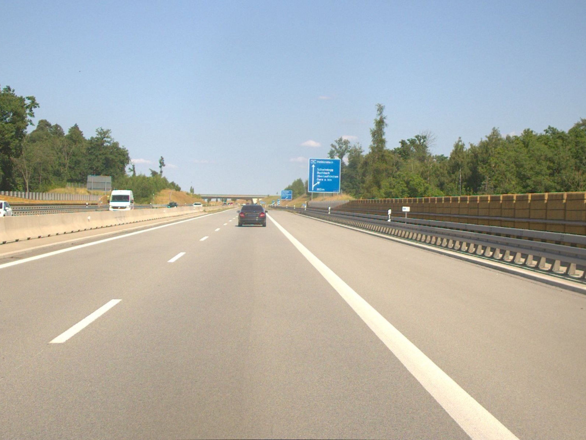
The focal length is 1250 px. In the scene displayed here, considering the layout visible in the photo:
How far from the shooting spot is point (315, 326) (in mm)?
15429

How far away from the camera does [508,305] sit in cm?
1878

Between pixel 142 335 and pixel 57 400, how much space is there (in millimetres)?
4571

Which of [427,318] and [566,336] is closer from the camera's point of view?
[566,336]

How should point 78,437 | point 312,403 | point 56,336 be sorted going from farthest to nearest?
point 56,336
point 312,403
point 78,437

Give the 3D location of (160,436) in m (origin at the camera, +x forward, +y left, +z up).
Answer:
(8.17, 0.86, -1.40)

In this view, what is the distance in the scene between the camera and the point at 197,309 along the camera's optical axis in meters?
17.5

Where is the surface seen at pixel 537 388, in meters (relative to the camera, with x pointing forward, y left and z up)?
(10.47, -2.03, -1.39)

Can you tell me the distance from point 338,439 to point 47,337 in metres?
6.49

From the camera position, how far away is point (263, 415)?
900 cm

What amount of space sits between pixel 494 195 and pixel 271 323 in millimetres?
27045

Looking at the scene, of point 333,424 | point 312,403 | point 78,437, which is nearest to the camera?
point 78,437

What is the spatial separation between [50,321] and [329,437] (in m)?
8.19

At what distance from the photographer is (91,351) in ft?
41.4

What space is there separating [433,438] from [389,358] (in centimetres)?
392

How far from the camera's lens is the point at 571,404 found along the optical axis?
9629 mm

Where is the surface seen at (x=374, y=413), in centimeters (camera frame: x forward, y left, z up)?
(911, -59, -139)

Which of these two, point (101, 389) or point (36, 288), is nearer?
point (101, 389)

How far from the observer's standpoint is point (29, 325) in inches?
594

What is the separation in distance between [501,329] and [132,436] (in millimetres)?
7793

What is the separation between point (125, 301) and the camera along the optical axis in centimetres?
1869

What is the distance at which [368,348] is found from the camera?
43.0 feet

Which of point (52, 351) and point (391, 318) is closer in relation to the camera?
point (52, 351)
